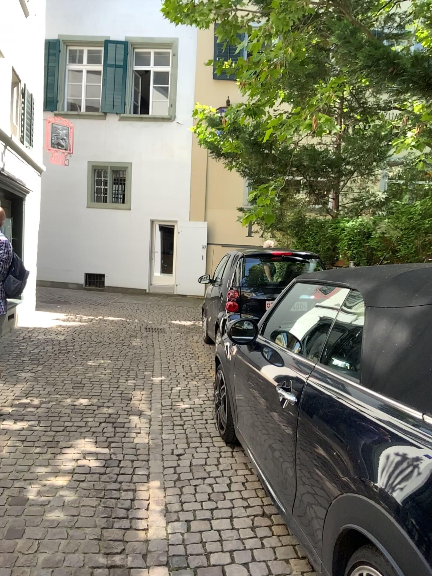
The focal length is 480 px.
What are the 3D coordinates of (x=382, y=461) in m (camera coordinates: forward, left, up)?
(1.36, -0.47, -0.50)

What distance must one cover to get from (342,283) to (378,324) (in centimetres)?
36

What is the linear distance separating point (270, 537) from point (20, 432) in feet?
7.08

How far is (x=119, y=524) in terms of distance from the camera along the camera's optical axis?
2.53 m

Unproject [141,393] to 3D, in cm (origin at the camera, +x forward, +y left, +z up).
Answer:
(475, 75, -107)

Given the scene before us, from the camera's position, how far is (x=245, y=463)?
10.8 ft

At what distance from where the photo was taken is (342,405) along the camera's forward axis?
5.48 feet

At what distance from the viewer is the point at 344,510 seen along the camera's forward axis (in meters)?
1.52

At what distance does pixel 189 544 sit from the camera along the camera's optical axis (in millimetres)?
2375

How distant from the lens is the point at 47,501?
106 inches

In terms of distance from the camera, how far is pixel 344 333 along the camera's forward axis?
1.86 m

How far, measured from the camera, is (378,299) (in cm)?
182

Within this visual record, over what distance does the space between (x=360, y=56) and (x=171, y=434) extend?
3.67 m

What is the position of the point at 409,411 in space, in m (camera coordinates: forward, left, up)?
(1.41, -0.57, -0.37)

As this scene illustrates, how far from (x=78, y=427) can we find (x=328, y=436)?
2.67 meters

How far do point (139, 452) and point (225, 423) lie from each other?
0.76 meters

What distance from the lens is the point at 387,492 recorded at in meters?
1.33
